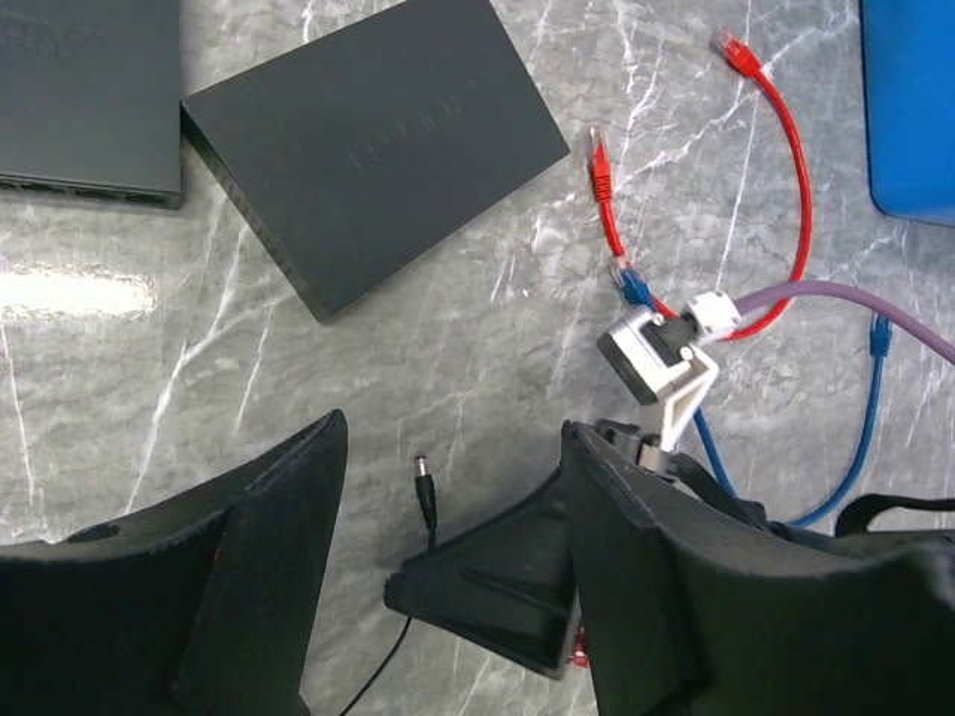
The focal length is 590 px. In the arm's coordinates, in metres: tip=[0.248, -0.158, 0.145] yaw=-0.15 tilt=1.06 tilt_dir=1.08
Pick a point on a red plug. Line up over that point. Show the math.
Red plug: pixel (734, 51)
Spot straight below the gripper: (315, 421)
Error right in the image ≈ 0.276 m
Error up in the image ≈ 0.256 m
Image right, in the arm's axes = (cos(yaw), sin(yaw)) = (cos(-0.15), sin(-0.15)) = (0.989, -0.149)
Image up, in the arm's axes = (-sin(yaw), cos(yaw)) = (0.149, 0.989)
Move = error right * image right + error up * image up = 0.276 * (0.989, -0.149) + 0.256 * (0.149, 0.989) = (0.311, 0.212) m
Target = tip + move = (0.248, -0.158) + (0.311, 0.212) = (0.559, 0.054) m
Distance to move = sqrt(0.311^2 + 0.212^2) = 0.376 m
Lined up before moving (within 0.02 m)? 0.376 >= 0.02, so no
